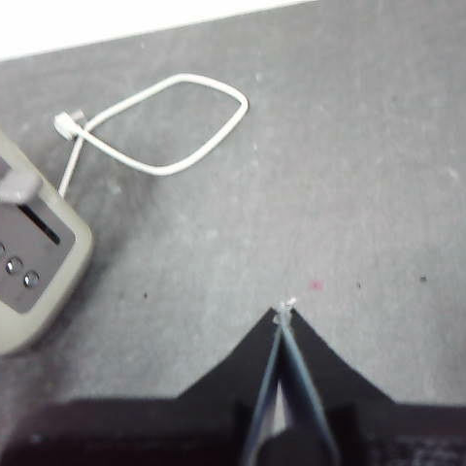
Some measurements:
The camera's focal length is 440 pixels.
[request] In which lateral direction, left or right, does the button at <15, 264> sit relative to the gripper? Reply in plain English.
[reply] The button at <15, 264> is positioned to the gripper's left.
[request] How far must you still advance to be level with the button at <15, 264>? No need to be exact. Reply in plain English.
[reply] The gripper's remaining advance to be level with the button at <15, 264> is 8 inches.
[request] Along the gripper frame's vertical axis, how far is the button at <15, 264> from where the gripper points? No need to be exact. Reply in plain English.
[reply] The gripper's vertical error to the button at <15, 264>, expressed in its own frame, is 3 inches down.
